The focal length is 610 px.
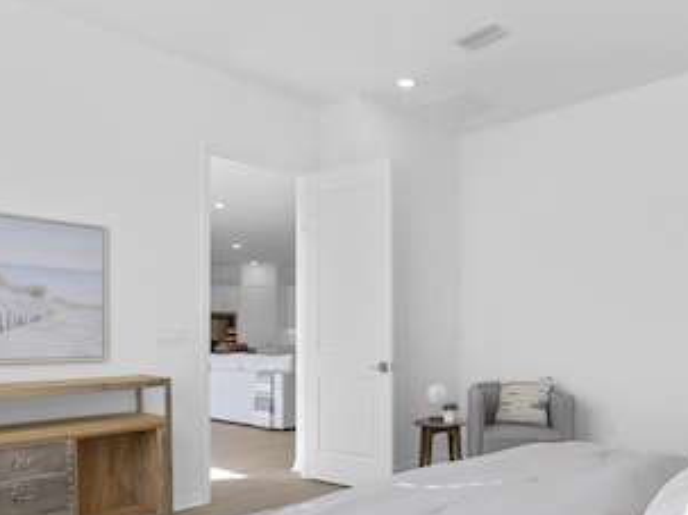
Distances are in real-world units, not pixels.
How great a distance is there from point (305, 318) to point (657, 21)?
3.10 m

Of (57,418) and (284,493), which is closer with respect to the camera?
(57,418)

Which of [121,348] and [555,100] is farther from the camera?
[555,100]

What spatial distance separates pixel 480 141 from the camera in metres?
5.28

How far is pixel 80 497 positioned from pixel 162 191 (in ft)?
6.20

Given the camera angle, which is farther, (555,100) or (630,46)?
(555,100)

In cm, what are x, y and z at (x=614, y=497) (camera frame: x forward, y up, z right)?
(150, -65, 73)

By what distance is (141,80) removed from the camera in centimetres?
412

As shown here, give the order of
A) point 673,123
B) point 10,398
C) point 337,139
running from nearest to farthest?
1. point 10,398
2. point 673,123
3. point 337,139

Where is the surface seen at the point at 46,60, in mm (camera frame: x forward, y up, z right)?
(3799, 1045, -1586)

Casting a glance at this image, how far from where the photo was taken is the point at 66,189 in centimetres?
379

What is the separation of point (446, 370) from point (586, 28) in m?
2.78

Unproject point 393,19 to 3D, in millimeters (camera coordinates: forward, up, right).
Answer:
(3621, 1309, 312)

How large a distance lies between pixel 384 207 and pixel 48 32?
2.14m

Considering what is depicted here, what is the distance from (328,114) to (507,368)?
2467 mm

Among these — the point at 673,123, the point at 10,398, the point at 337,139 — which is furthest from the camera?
the point at 337,139

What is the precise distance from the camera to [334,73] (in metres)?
4.38

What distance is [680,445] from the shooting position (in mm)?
3714

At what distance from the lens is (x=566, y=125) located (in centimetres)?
467

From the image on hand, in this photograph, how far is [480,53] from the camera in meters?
3.96

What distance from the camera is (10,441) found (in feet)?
9.99

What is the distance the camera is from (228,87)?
450cm

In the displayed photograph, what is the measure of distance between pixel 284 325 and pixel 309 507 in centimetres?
1136
